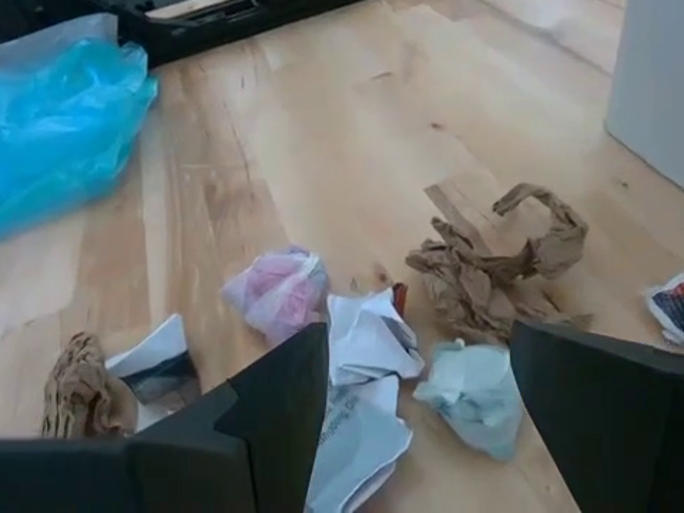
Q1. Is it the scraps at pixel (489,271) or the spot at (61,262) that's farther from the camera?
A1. the spot at (61,262)

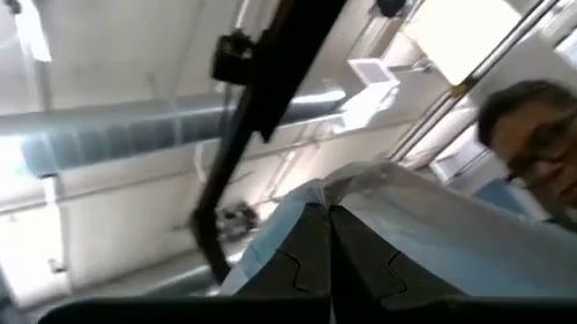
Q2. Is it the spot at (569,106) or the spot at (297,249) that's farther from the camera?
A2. the spot at (569,106)

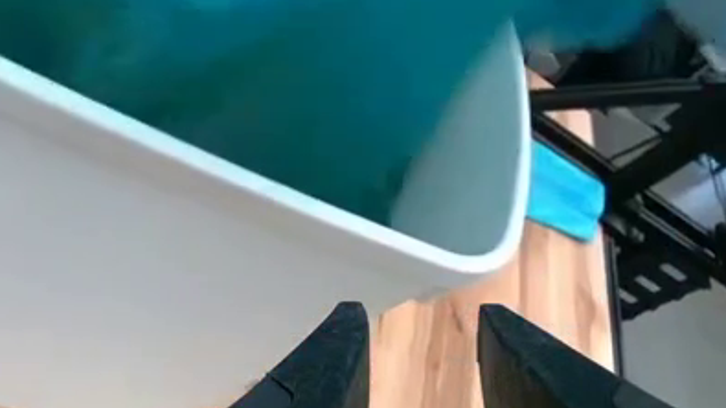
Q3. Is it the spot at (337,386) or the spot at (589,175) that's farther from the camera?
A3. the spot at (589,175)

